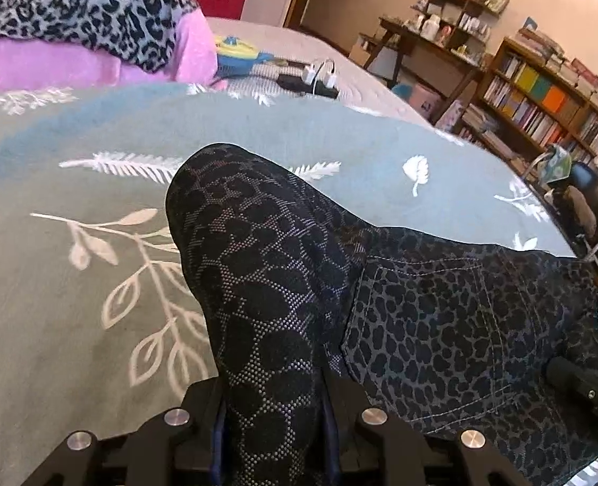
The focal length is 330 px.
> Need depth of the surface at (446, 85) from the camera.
2449 millimetres
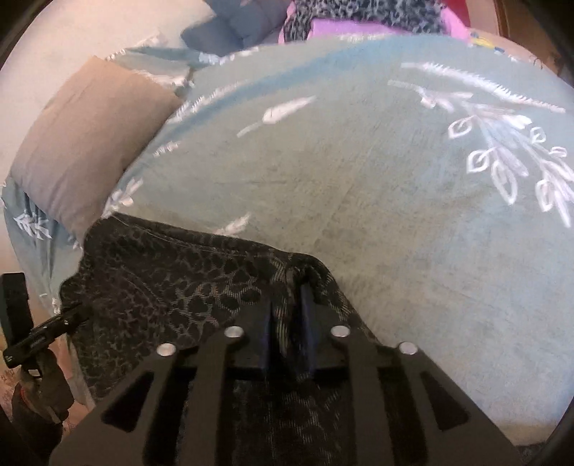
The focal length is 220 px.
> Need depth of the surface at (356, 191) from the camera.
155 millimetres
